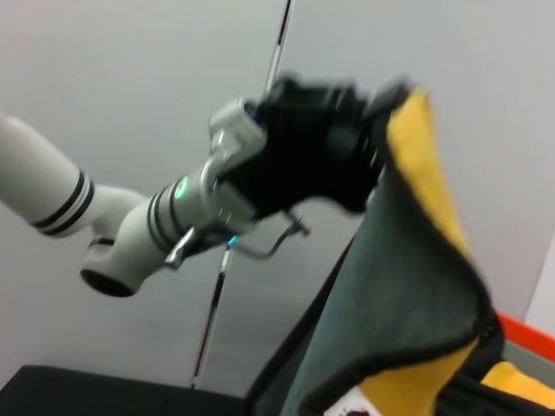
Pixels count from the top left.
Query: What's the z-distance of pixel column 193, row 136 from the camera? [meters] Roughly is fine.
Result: 0.64 meters.
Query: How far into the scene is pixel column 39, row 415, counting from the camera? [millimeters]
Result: 572 millimeters.
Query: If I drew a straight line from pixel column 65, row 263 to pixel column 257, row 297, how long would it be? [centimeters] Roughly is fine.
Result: 21 centimeters.
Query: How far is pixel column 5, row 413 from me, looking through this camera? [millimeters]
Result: 563 millimeters.
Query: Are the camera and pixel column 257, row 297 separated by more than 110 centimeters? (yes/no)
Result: No.
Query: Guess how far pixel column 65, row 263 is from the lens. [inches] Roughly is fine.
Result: 26 inches.
